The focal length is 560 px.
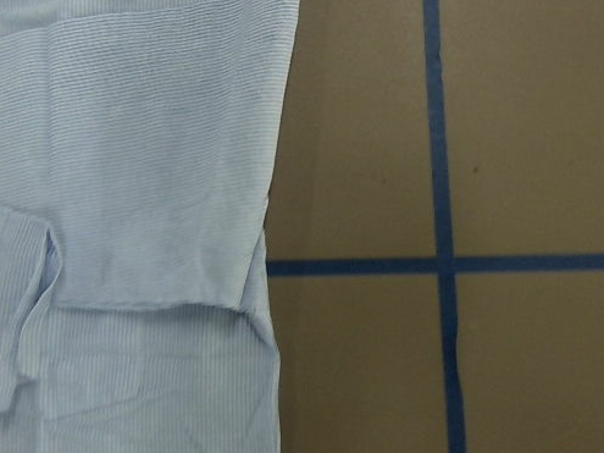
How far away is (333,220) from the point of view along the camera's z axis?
1.110ft

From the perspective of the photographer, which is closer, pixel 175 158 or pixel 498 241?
pixel 498 241

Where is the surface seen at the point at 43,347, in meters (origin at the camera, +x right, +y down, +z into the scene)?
(-0.155, 0.073, 0.339)

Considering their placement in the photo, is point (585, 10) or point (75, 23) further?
point (75, 23)

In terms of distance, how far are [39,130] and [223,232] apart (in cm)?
14.5

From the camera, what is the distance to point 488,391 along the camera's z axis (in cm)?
31.8

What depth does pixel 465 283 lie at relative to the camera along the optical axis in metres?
0.327

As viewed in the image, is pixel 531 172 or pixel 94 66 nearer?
pixel 531 172

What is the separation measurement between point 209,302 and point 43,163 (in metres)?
0.146

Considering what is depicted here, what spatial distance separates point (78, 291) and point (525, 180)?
27.5cm

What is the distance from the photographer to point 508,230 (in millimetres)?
329

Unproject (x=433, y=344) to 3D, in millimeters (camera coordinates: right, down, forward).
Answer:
(75, 67, 324)

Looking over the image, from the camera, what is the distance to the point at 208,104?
355 mm

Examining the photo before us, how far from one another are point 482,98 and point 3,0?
0.326m

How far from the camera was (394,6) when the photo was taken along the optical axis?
0.354 metres

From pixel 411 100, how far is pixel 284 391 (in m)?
0.189

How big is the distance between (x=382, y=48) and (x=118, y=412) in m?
0.271

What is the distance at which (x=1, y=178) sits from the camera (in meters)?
0.358

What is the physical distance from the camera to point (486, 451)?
314 millimetres

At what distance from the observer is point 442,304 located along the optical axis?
32.6cm

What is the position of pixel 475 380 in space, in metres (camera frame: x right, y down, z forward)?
(0.096, 0.086, 0.319)
